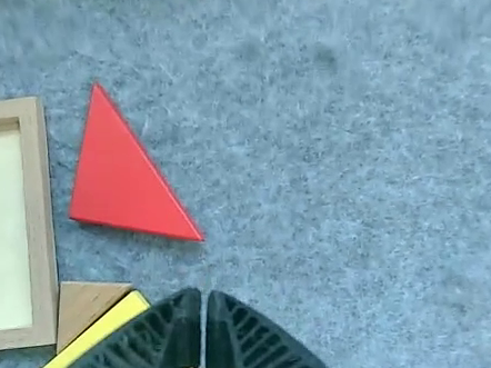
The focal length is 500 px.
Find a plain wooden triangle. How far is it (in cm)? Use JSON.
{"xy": [83, 301], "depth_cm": 23.5}
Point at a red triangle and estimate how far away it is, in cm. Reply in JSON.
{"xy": [121, 191], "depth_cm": 23.7}
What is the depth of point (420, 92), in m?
0.24
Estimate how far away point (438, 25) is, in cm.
24.0
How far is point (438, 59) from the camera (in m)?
0.24
